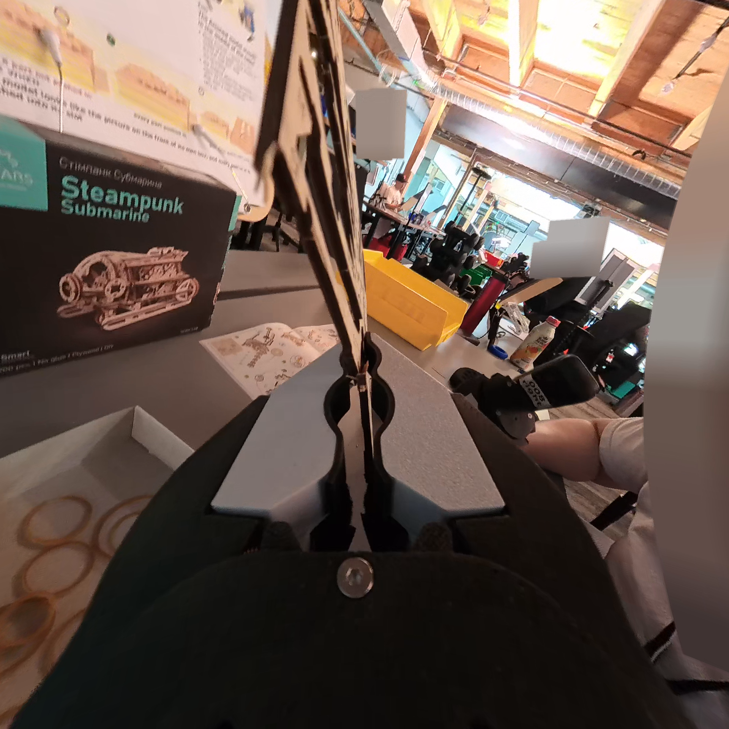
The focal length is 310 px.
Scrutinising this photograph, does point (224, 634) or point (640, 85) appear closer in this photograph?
point (224, 634)

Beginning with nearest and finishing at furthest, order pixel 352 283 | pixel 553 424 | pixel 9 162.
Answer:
pixel 352 283
pixel 9 162
pixel 553 424

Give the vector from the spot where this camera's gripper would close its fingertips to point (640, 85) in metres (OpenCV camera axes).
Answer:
(3.540, -3.559, 3.766)

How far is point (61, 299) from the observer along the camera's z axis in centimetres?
23.1

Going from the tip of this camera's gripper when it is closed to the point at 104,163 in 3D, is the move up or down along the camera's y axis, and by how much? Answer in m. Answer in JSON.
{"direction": "up", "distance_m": 0.121}

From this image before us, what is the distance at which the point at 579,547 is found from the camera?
5.8 centimetres

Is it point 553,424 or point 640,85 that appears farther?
point 640,85

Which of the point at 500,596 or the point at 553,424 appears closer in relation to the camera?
the point at 500,596

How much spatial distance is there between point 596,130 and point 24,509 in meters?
6.826

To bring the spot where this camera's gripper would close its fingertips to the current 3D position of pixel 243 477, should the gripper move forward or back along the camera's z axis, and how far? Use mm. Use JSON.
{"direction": "back", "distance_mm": 82}

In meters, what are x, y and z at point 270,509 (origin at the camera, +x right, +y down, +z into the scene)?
(-0.020, 0.030, 0.064)

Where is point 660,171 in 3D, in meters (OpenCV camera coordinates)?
(4.219, -2.743, 4.354)

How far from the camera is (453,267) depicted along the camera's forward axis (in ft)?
4.184

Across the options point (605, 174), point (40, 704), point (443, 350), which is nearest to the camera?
point (40, 704)

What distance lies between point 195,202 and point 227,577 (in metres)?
0.315

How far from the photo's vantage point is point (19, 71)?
221 millimetres

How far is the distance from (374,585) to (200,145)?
45.3cm

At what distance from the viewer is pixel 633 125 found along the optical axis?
440.9 cm

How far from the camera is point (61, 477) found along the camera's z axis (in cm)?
19.5

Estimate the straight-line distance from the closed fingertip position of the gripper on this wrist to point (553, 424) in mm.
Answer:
483

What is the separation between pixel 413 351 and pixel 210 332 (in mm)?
388

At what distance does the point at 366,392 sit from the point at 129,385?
0.254 m

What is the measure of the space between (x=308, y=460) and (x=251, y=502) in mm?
15

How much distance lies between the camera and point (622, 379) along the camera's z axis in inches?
155.24

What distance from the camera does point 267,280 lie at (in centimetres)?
60.8

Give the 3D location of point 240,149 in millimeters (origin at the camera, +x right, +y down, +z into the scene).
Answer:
(-160, -278, 395)

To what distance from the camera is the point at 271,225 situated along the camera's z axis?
3.105 meters
